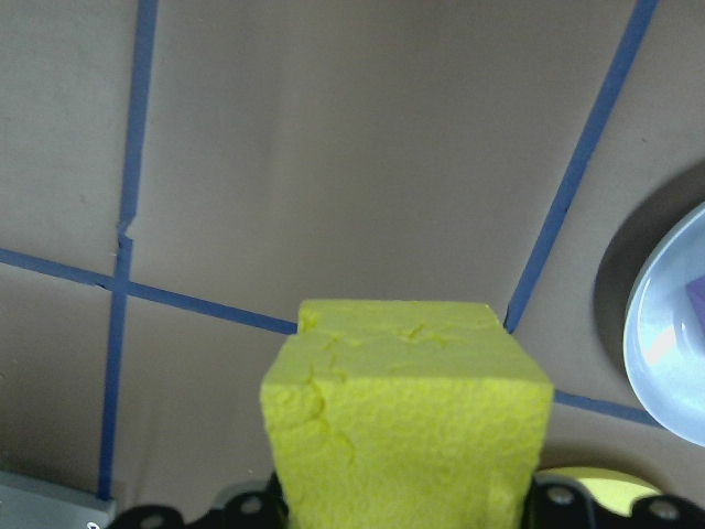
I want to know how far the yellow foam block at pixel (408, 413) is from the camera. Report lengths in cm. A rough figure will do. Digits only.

11

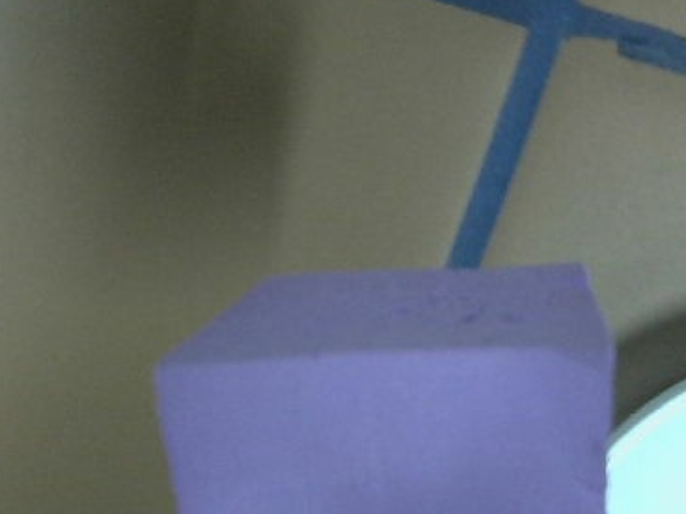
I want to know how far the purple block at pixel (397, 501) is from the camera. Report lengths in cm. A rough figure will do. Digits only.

11

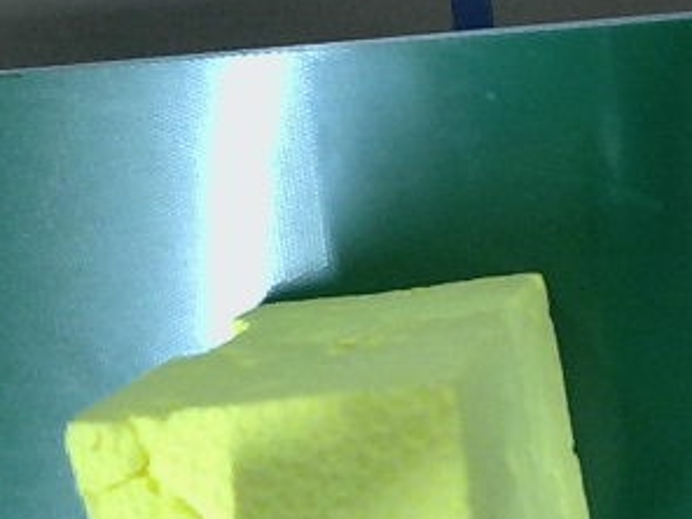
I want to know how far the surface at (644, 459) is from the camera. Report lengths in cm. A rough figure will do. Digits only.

20

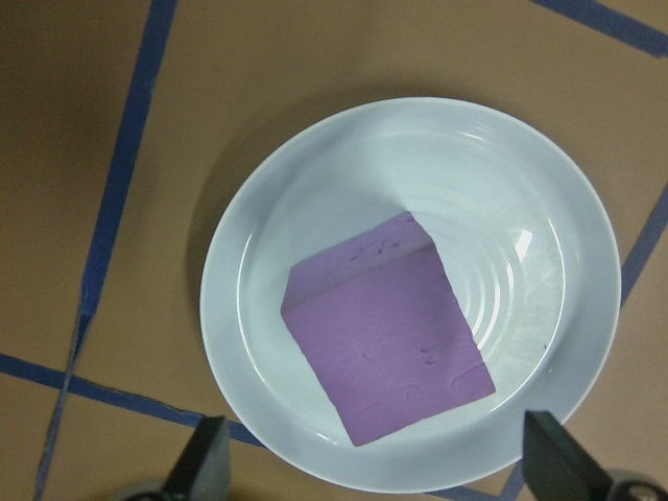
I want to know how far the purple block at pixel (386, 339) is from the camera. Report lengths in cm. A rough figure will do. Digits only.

18

